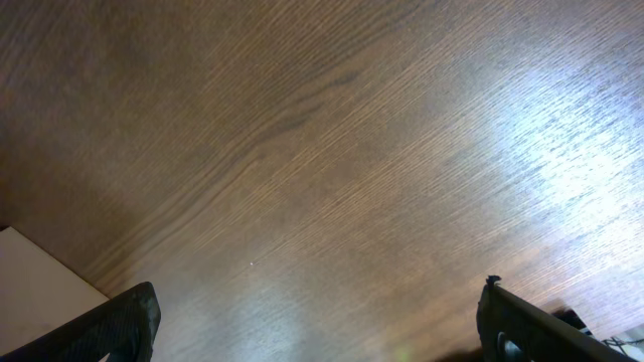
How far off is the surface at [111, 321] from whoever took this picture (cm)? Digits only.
7.4
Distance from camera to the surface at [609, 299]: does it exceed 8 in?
Yes.
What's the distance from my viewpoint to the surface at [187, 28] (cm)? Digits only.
23.1
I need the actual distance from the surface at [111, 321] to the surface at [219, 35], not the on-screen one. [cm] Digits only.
20.9
